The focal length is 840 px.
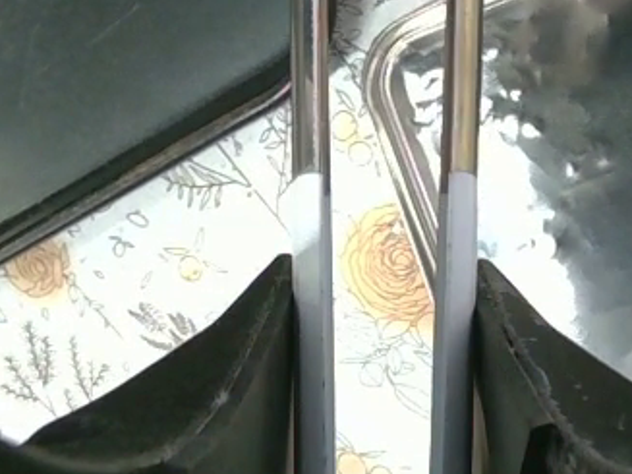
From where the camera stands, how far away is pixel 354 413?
0.294m

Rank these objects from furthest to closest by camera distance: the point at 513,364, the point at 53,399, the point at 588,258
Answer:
the point at 53,399 → the point at 588,258 → the point at 513,364

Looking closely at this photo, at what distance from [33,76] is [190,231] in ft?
0.259

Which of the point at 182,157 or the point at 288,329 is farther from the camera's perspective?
the point at 182,157

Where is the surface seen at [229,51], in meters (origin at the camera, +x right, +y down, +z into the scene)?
(-0.028, -0.061, 0.276)

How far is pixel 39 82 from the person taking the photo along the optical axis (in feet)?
0.994

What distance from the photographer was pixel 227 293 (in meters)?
0.299

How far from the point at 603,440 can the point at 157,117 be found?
0.790 ft

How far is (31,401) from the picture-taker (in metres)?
0.339

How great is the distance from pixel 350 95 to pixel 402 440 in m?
0.118

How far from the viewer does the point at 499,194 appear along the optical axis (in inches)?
10.05

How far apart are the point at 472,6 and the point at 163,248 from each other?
201mm

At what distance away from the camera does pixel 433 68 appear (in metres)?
0.254

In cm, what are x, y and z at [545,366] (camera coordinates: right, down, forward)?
(2.5, 1.4, 9.1)

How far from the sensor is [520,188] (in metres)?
0.253

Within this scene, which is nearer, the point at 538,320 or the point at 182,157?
the point at 538,320

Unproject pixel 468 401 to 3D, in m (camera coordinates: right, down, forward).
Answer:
(0.015, 0.016, 0.083)

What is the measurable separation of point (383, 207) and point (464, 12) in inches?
6.02

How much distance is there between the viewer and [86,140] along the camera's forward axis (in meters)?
0.302

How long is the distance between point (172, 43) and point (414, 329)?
0.411 ft

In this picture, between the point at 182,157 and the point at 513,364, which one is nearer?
the point at 513,364

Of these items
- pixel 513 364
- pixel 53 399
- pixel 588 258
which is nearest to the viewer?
pixel 513 364

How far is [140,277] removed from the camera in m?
0.309
